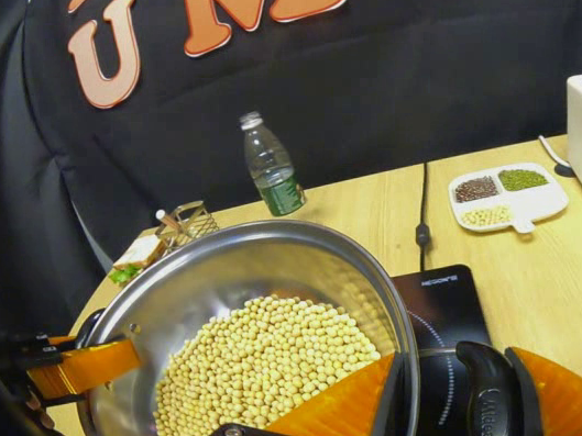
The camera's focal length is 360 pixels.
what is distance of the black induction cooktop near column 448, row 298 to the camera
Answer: I'd say 26.7 centimetres.
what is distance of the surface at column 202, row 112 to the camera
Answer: I'd say 75.4 centimetres.
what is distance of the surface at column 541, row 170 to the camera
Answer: I'd say 40.0 centimetres.
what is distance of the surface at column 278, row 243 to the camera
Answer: I'd say 24.7 centimetres.
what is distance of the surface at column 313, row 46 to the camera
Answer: I'd say 60.0 centimetres.
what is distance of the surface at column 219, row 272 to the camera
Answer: I'd say 27.6 centimetres.
